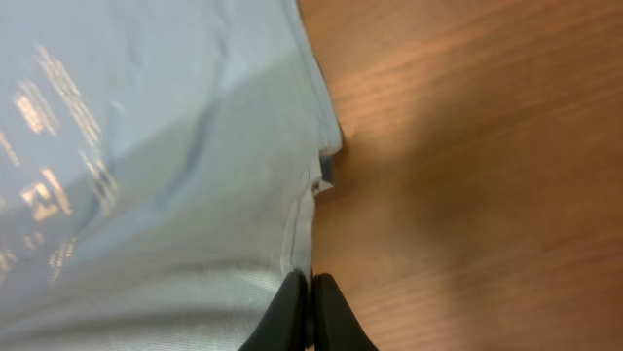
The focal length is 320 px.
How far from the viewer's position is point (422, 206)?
0.792 ft

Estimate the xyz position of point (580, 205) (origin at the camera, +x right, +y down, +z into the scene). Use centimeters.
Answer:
(18.4, 2.1, 21.1)

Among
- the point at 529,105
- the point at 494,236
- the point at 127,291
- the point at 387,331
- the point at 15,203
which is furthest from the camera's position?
the point at 15,203

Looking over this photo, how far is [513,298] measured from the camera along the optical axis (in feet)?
0.773

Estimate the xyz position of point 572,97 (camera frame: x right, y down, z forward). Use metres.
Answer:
(0.170, -0.050, 0.201)

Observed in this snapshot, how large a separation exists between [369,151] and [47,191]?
0.365 metres

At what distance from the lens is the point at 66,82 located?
0.318m

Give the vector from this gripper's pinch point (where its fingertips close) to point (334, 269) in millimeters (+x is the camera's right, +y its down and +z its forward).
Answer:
(22, 48, 178)

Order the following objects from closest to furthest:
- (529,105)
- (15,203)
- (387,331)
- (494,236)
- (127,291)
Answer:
(529,105)
(494,236)
(387,331)
(127,291)
(15,203)

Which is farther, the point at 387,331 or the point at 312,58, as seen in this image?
the point at 387,331

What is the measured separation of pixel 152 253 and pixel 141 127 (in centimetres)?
12.5

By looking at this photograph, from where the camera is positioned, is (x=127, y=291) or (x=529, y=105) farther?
(x=127, y=291)

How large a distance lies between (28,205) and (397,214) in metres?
0.419

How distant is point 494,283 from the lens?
0.237 meters

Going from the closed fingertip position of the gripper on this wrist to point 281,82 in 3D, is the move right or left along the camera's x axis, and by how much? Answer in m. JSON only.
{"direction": "left", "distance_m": 0.021}

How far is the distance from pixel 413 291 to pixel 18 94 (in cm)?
44.7

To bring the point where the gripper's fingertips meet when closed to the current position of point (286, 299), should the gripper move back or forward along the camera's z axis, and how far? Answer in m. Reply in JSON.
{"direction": "back", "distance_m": 0.021}

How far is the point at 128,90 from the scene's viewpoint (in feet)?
0.980

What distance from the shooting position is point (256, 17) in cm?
25.0

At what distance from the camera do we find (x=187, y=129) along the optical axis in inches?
11.06

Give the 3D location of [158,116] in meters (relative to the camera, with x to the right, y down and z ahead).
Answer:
(-0.141, -0.054, 0.295)

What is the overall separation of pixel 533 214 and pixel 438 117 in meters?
0.095

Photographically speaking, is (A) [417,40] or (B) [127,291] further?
(B) [127,291]

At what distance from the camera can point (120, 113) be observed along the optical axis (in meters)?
0.307

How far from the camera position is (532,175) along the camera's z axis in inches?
8.51

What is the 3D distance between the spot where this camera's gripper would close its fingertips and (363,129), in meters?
0.169

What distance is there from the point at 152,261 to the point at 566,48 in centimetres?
37.7
